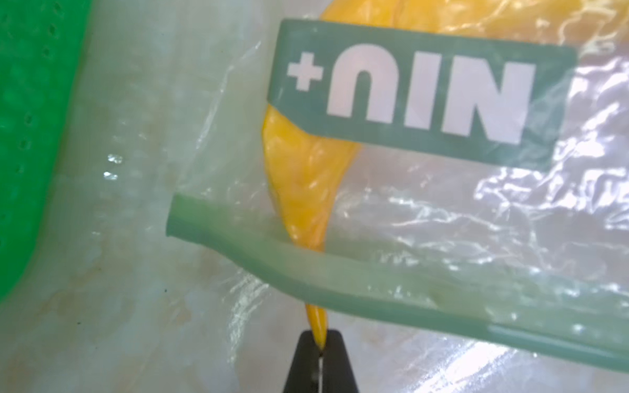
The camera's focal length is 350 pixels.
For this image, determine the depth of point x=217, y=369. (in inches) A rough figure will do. 5
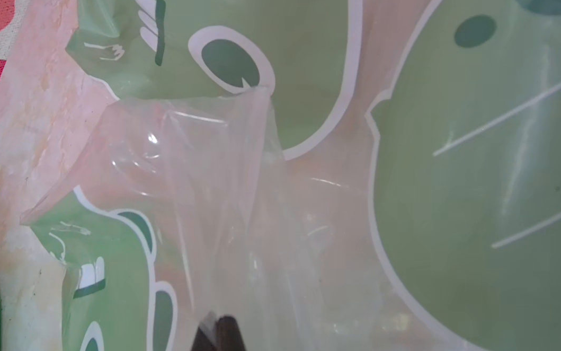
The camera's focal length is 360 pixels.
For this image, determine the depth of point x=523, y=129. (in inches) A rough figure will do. 4
